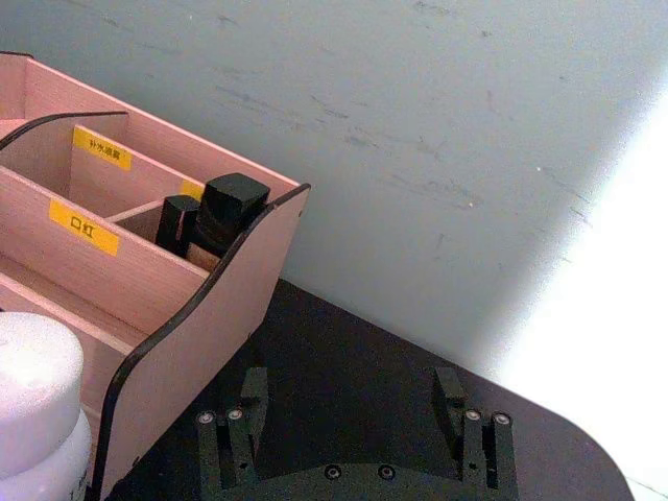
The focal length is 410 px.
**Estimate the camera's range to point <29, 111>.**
That's 36.3 centimeters.

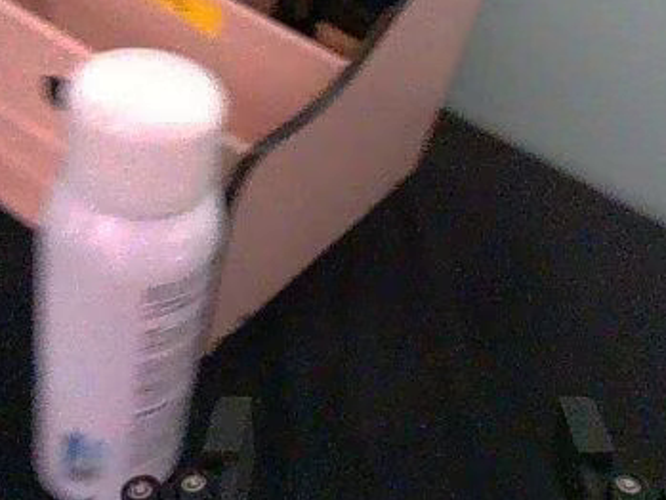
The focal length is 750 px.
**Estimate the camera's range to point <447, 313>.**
That's 35.1 centimeters.

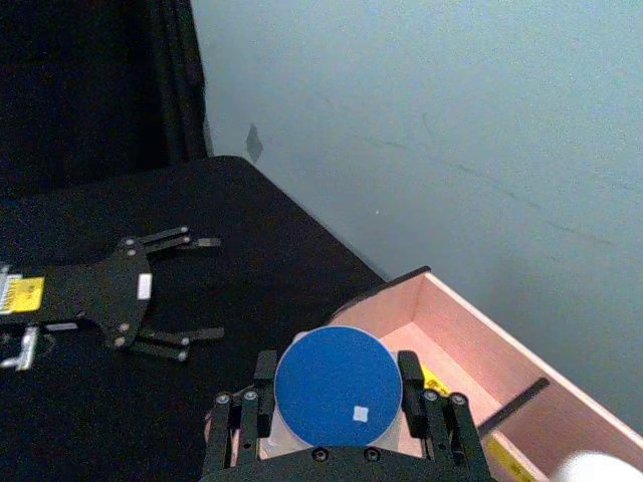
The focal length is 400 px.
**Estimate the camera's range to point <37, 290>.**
That's 27.1 centimeters.

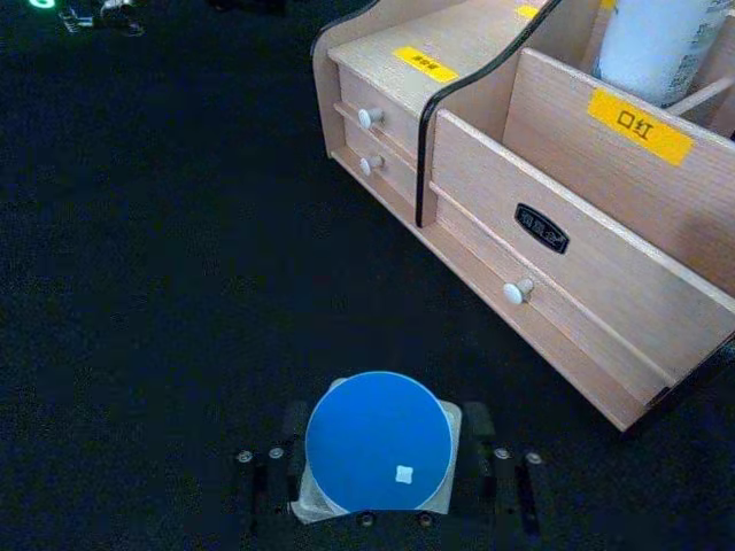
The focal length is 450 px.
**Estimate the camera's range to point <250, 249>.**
That's 30.1 centimeters.

